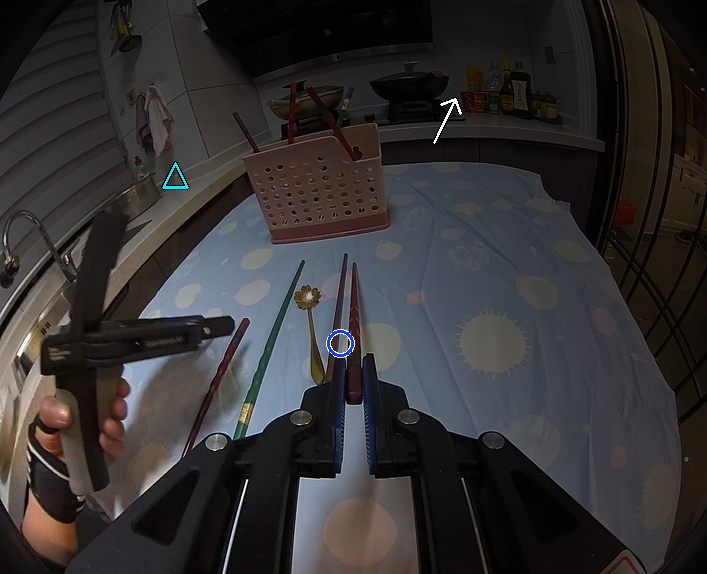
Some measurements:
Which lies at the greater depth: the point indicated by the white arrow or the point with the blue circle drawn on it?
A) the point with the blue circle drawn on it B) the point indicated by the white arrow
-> B)
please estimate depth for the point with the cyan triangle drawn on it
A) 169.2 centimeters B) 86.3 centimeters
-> B)
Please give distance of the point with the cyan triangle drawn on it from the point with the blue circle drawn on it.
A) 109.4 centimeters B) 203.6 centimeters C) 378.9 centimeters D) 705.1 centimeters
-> A)
